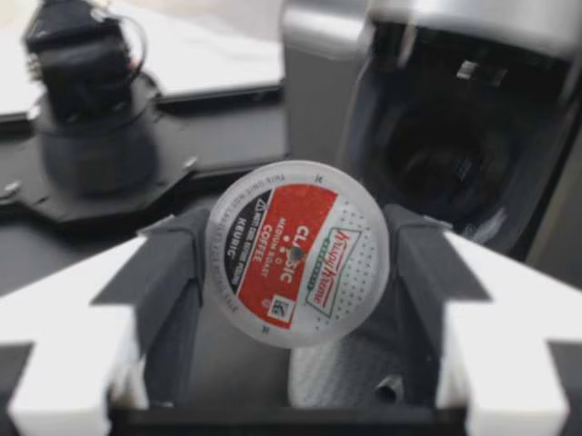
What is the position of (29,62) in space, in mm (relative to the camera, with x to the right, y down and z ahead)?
(-251, -160, 561)

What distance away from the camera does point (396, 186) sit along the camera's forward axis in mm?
265

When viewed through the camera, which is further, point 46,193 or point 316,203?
point 46,193

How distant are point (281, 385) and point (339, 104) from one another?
0.248m

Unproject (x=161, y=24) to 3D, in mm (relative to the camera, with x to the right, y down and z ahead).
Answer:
(-219, -350, 998)

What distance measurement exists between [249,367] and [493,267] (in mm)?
431

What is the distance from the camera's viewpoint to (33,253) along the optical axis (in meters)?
0.589

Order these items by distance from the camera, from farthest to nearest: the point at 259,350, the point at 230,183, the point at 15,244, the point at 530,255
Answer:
the point at 230,183 → the point at 15,244 → the point at 259,350 → the point at 530,255

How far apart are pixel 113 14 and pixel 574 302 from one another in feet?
1.955

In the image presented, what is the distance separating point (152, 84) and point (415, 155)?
60.3cm

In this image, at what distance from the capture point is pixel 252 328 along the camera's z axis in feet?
0.404

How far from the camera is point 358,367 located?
46.3cm

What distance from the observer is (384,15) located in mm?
241

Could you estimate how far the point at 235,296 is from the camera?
0.123 meters

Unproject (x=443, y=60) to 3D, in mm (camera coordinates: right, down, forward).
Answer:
(71, -76, 263)

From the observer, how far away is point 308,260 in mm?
119

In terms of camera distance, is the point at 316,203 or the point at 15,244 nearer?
the point at 316,203

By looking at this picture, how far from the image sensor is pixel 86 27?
558mm

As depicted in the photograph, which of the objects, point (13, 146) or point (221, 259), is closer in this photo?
point (221, 259)

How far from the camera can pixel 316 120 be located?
36.9 cm

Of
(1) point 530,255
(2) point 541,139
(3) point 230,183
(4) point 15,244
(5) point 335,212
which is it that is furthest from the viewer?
(3) point 230,183

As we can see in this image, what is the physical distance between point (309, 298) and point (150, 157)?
0.552m
